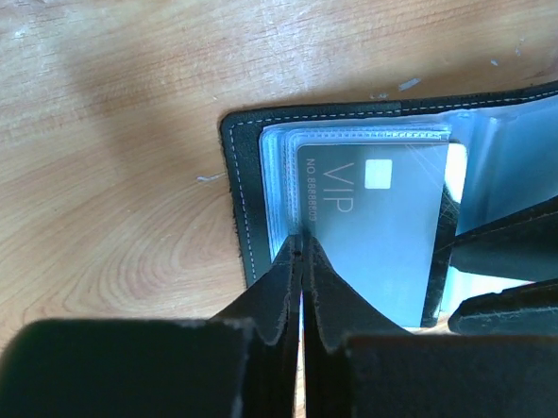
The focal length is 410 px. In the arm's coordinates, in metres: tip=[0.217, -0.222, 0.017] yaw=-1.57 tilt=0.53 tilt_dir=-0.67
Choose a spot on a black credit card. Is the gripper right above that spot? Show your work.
Black credit card: pixel (374, 193)
Spot straight below the gripper: (291, 226)
Offset right in the picture ≈ 0.023 m
Offset up in the picture ≈ 0.021 m
Picture right, in the arm's axes = (cos(yaw), sin(yaw)) = (cos(-1.57), sin(-1.57)) = (0.001, -1.000)
Picture up, in the arm's axes = (-sin(yaw), cos(yaw)) = (1.000, 0.001)
Move = offset right · picture right + offset up · picture up = 0.023 · (0.001, -1.000) + 0.021 · (1.000, 0.001) = (0.021, -0.023) m
Goal = tip + move = (0.217, -0.222) + (0.021, -0.023) = (0.238, -0.245) m
Length of the move = √(0.021² + (-0.023)²) = 0.031 m
Lined up (within 0.02 m)? 0.031 ≥ 0.02, so no
